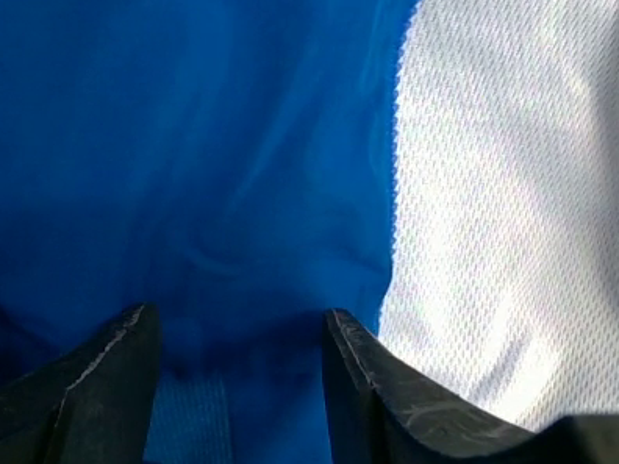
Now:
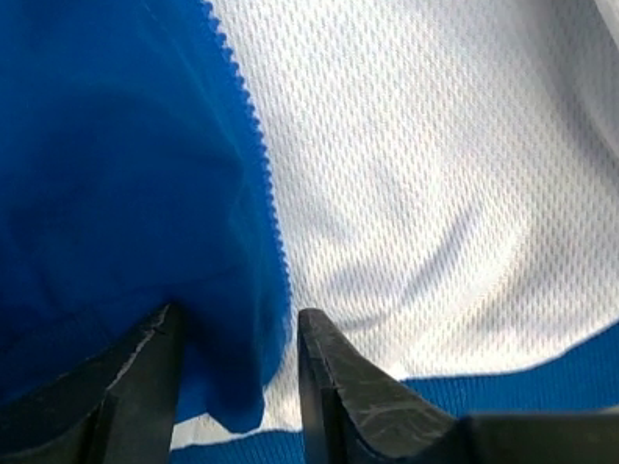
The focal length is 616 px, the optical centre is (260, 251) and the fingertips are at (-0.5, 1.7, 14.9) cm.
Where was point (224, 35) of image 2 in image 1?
[396, 167]
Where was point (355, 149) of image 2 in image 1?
[453, 274]
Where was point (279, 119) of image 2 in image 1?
[409, 239]
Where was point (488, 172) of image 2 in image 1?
[539, 310]
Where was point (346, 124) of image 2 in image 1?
[452, 253]
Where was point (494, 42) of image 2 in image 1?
[568, 213]
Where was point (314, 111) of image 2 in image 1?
[435, 239]
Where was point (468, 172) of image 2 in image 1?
[525, 307]
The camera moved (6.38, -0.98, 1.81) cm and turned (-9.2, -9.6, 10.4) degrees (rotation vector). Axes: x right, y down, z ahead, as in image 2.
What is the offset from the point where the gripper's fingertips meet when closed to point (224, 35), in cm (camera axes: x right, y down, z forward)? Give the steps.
Same point in image 1: (396, 167)
Lens distortion: small
With the camera's turn undone = (396, 167) rotated by (9.2, 9.6, -10.4) degrees = (488, 20)
Shift in x = 488 − 224 = 264 px
Pixels from centre = 488 − 260 = 228 px
Depth = (focal length × move right − pixels from centre × move ahead) / shift = (616 × 6.38 − 228 × 1.81) / 264 = (3930.08 − 412.68) / 264 = 3517.4 / 264 = 13.3 cm
Right of the camera = (x − centre x) × depth / focal length = (224 − 260) × 13.3 / 616 = -0.8 cm
Down from the camera = (y − centre y) × depth / focal length = (35 − 251) × 13.3 / 616 = -4.7 cm
Offset = (right, down, depth) − fingertips = (-0.8, -4.7, 13.3) − (-0.5, 1.7, 14.9) = (-0.3, -6.4, -1.6) cm
Between the fingers? no
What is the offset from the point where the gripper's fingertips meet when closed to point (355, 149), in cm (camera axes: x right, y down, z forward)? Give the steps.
Same point in image 1: (453, 274)
Lens distortion: small
With the camera's turn undone = (453, 274) rotated by (9.2, 9.6, -10.4) degrees = (568, 125)
Shift in x = 568 − 355 = 213 px
Pixels from centre = 568 − 260 = 308 px
Depth = (focal length × move right − pixels from centre × move ahead) / shift = (616 × 6.38 − 308 × 1.81) / 213 = (3930.08 − 557.48) / 213 = 3372.6 / 213 = 15.8 cm
Right of the camera = (x − centre x) × depth / focal length = (355 − 260) × 15.8 / 616 = 2.4 cm
Down from the camera = (y − centre y) × depth / focal length = (149 − 251) × 15.8 / 616 = -2.6 cm
Offset = (right, down, depth) − fingertips = (2.4, -2.6, 15.8) − (-0.5, 1.7, 14.9) = (2.9, -4.3, 0.9) cm
Between the fingers? no
